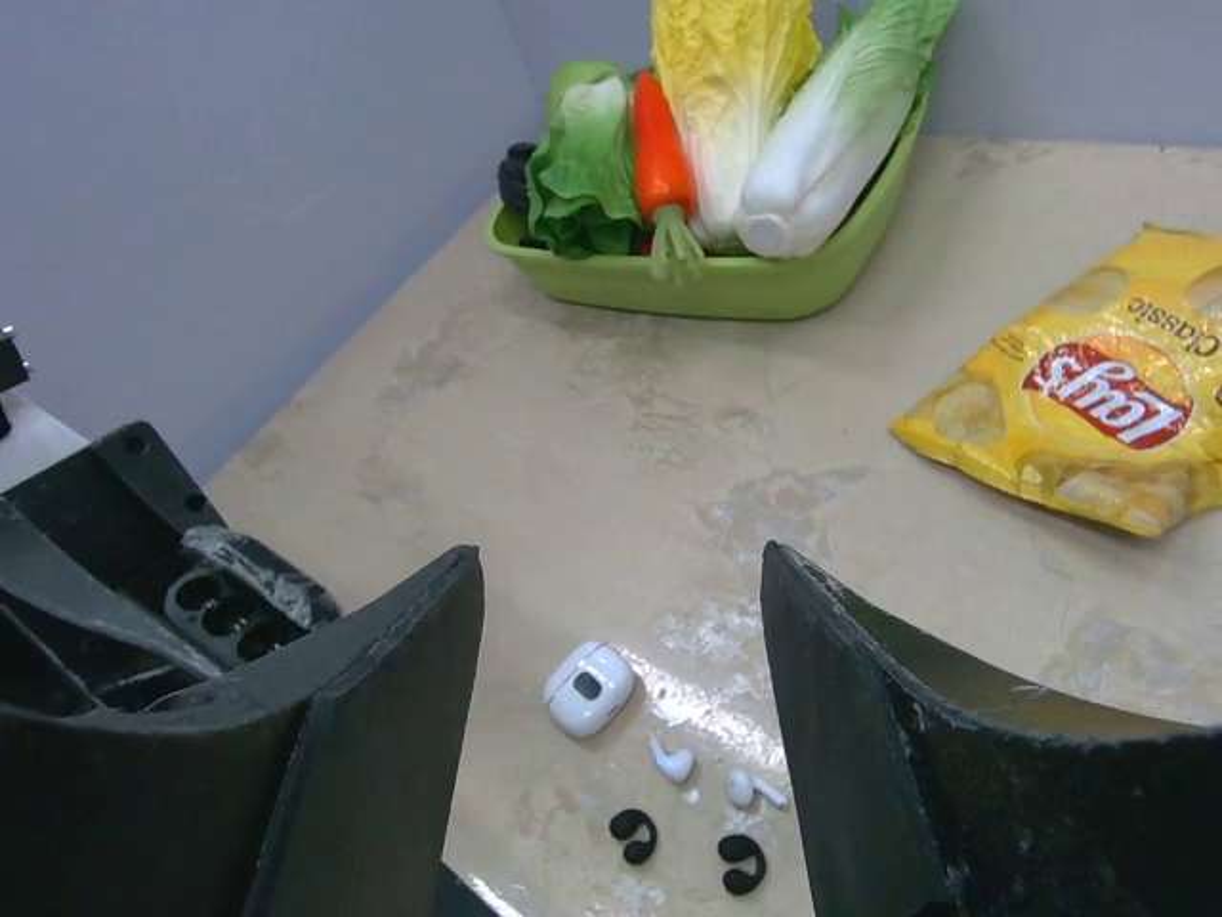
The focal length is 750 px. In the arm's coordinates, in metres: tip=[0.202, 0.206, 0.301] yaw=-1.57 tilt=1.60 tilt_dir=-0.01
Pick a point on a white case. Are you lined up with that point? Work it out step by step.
White case: pixel (589, 688)
Going straight down, the gripper lands at: (831, 885)
Error right in the picture ≈ -0.117 m
Error up in the picture ≈ 0.107 m
Picture right, in the arm's axes = (cos(yaw), sin(yaw)) = (cos(-1.57), sin(-1.57)) = (0.001, -1.000)
Picture up, in the arm's axes = (-sin(yaw), cos(yaw)) = (1.000, 0.001)
Move = error right × picture right + error up × picture up = -0.117 × (0.001, -1.000) + 0.107 × (1.000, 0.001) = (0.107, 0.117) m
New position = tip + move = (0.202, 0.206) + (0.107, 0.117) = (0.309, 0.323) m
Distance to move = √(0.107² + 0.117²) = 0.159 m
Lined up (within 0.02 m)? 0.159 ≥ 0.02, so no
